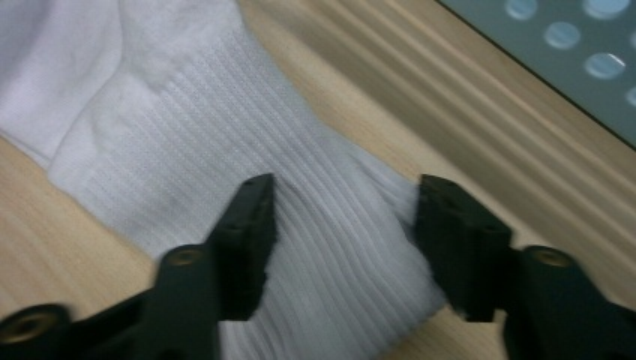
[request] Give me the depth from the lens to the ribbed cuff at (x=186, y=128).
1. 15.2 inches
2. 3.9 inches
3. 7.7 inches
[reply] 2. 3.9 inches
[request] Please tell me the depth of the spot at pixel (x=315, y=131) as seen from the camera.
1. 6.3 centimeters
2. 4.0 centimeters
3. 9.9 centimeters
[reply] 3. 9.9 centimeters
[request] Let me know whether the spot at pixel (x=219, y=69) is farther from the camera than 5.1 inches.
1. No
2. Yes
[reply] 1. No
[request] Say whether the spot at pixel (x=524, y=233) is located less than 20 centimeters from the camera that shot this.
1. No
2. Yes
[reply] 2. Yes
